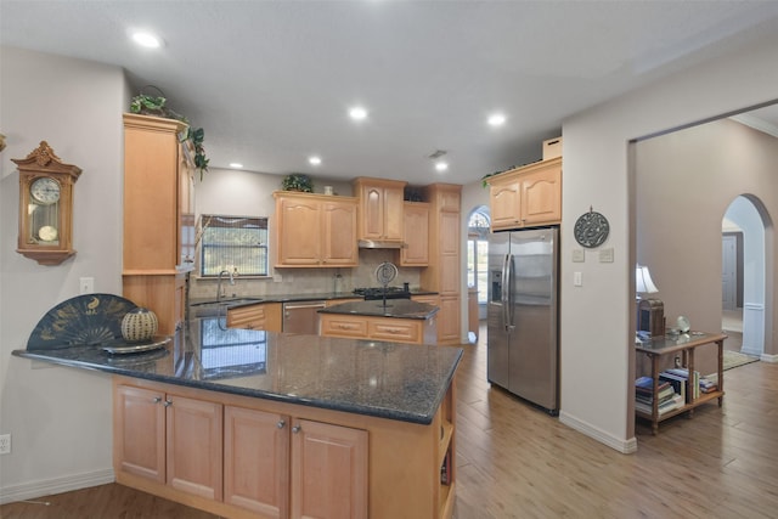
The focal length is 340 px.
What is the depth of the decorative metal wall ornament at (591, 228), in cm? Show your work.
Edges: (591, 208), (591, 249)
Actual span ≈ 32.5 cm
Span in the image = 249 − 208 = 41 px
Depth = focal length × actual span / span in the image = 340 × 32.5 / 41 = 269.5 cm
